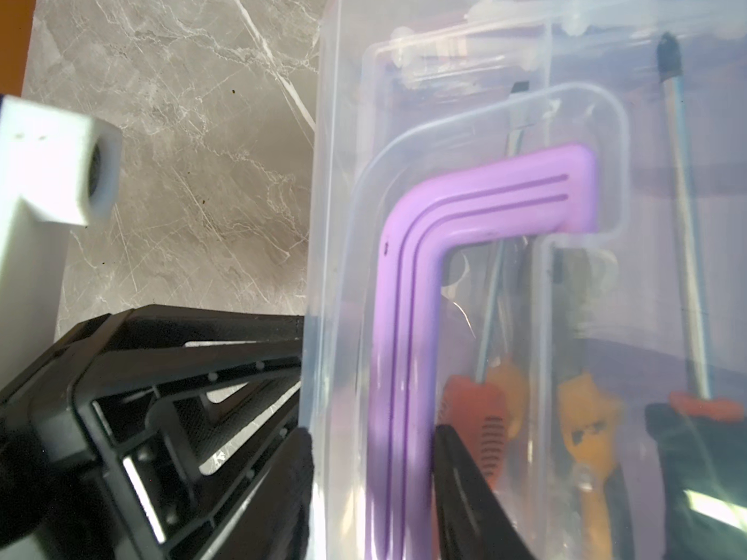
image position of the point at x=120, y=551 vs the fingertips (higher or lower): lower
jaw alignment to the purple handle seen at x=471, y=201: right 1.0in, up 2.1in
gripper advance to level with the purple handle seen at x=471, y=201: 0.9in
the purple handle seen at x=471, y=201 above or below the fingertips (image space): above
